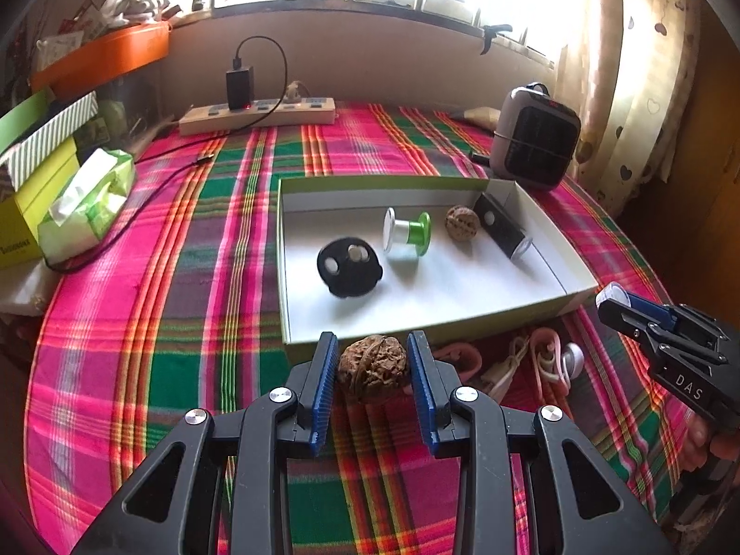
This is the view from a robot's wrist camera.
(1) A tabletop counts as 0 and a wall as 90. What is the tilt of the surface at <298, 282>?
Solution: 3 degrees
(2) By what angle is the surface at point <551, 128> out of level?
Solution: 83 degrees
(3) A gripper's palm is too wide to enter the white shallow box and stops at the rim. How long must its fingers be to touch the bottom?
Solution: 33 mm
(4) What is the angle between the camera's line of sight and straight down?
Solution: 40 degrees
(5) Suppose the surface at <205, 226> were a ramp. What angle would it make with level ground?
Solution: 0 degrees
